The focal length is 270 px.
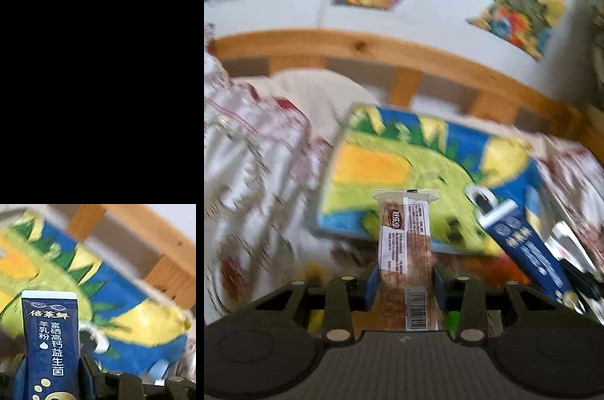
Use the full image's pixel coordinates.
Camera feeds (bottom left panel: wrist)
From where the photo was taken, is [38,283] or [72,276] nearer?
[38,283]

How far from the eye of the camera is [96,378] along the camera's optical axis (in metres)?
0.11

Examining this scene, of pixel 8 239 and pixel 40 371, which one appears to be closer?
pixel 40 371

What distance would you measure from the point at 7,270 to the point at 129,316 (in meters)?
0.21

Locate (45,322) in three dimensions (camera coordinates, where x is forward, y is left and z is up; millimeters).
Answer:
(147, 28, -11)

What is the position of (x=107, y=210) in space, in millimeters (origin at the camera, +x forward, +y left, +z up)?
(522, -23, 180)

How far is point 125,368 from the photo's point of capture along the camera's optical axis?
1.171 feet

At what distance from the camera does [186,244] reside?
1.718 feet

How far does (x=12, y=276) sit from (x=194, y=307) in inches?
15.44

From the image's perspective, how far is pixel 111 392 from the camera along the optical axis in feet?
0.33

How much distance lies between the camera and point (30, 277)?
0.39 metres

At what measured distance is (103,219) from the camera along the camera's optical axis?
546 millimetres

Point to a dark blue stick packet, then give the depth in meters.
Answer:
(51, 336), 0.143 meters

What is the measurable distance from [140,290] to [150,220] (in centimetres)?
14.9

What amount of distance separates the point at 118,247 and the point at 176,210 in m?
0.16

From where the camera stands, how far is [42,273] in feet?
1.36

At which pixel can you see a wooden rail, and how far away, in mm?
[125,204], 512 mm

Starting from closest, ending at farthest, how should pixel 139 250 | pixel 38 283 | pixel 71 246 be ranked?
pixel 38 283 < pixel 71 246 < pixel 139 250

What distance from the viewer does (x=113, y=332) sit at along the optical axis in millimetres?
400
